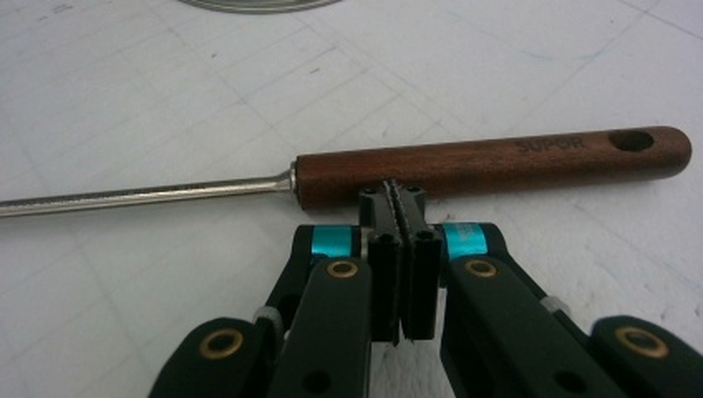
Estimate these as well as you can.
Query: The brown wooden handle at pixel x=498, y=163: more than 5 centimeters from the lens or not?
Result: Yes.
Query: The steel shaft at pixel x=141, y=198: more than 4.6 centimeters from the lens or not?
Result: Yes.
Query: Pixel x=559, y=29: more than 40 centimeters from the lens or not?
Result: No.
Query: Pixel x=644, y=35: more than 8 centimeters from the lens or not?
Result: Yes.
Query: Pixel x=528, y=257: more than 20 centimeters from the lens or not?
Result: No.
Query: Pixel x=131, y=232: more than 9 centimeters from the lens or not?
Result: Yes.
